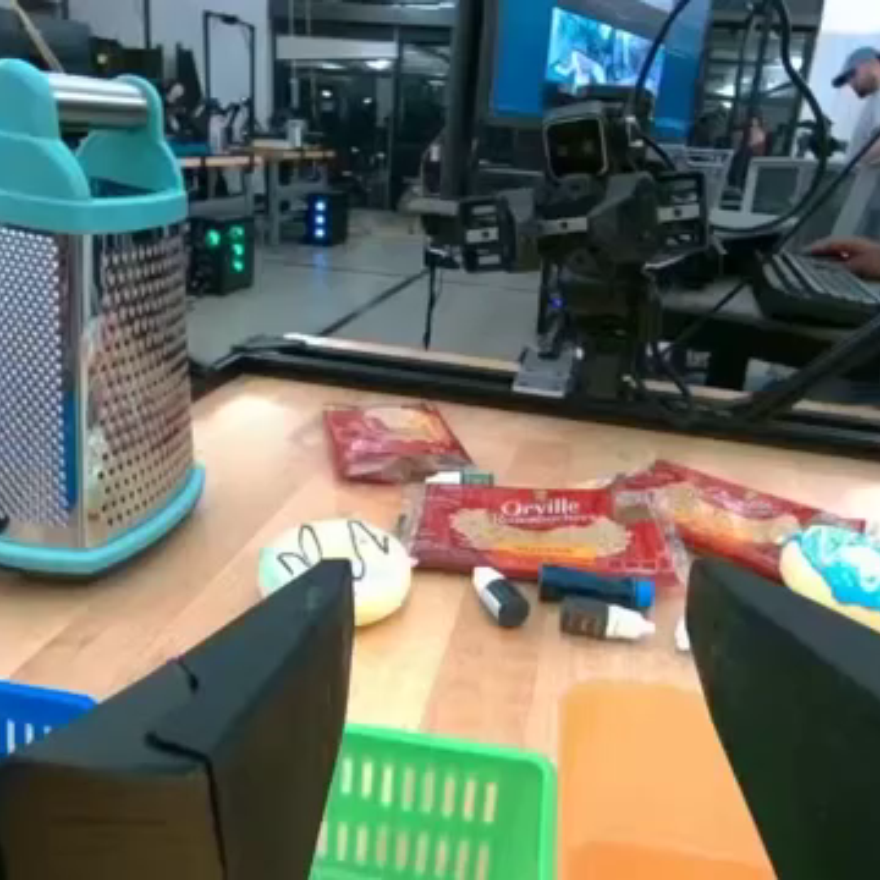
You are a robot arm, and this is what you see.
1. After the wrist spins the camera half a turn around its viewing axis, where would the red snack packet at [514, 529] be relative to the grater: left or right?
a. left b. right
a
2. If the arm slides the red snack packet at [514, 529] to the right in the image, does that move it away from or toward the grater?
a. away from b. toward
a
